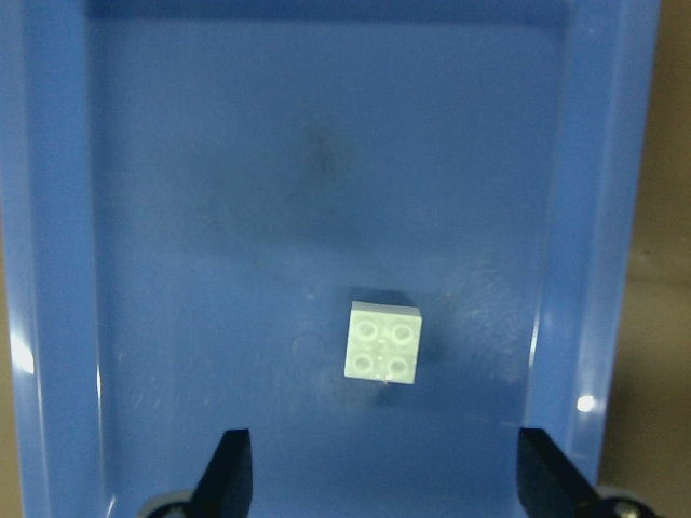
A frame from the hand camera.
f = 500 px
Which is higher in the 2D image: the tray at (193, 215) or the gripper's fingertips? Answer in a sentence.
The tray at (193, 215) is higher in the 2D image.
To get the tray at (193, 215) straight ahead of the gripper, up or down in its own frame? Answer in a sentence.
To aim directly at the tray at (193, 215), the end effector must shift, in its own frame, up.
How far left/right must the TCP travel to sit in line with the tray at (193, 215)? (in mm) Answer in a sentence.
Relative to the jaws, the side-to-side position of the tray at (193, 215) is 96 millimeters to the left.
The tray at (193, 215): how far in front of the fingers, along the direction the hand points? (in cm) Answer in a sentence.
Depth-wise, along the approach, the tray at (193, 215) lies in front of the fingers by 11.9 centimeters.
